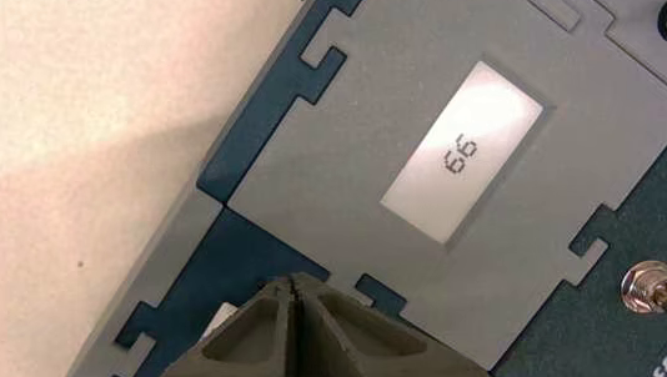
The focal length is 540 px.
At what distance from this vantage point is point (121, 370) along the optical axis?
154 millimetres

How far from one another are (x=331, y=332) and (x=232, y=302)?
6.6 centimetres

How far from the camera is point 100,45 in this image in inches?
8.59

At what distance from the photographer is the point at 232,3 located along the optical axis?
0.742 feet

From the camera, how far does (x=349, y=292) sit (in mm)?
164

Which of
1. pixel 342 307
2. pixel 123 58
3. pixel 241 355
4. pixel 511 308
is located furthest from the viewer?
pixel 123 58

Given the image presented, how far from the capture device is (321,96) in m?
0.153

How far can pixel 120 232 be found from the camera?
233 millimetres

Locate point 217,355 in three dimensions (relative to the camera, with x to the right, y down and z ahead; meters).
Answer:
(-0.019, 0.028, 0.088)

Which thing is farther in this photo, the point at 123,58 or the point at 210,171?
the point at 123,58

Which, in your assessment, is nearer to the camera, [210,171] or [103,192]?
[210,171]

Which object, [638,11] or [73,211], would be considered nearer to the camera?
[638,11]

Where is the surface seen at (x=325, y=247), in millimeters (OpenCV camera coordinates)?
(-3, 18, 160)

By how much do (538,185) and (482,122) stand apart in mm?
26

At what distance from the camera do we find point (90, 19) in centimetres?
21.6

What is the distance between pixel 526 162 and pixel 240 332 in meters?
0.107

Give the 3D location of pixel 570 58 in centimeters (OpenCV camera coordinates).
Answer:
(6.6, -3.7, 16.4)

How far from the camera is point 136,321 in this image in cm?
15.2

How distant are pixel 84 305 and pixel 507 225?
0.183 meters

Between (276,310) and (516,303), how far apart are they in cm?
9.4

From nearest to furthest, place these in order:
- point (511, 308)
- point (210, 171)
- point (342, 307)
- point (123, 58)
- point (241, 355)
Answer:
1. point (241, 355)
2. point (342, 307)
3. point (210, 171)
4. point (511, 308)
5. point (123, 58)

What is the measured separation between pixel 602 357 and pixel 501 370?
33 millimetres

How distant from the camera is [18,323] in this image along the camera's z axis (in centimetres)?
23.0
